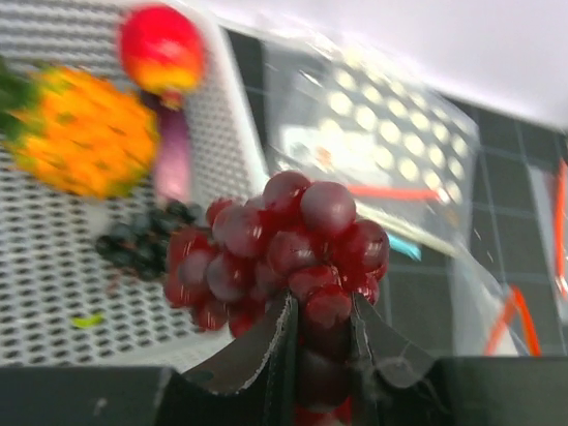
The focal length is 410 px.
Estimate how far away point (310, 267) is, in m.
0.14
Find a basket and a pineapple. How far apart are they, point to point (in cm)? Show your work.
Basket: at (54, 276), depth: about 34.6 cm
Pineapple: at (81, 134), depth: about 31.0 cm
Gap in the image plane: about 12.1 cm
Depth gap = 34.6 - 31.0 = 3.6 cm
Total distance = sqrt(gap in the image plane^2 + depth gap^2) = sqrt(12.1^2 + 3.6^2) = 12.6 cm
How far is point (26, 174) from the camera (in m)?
0.36
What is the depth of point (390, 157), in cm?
55.7
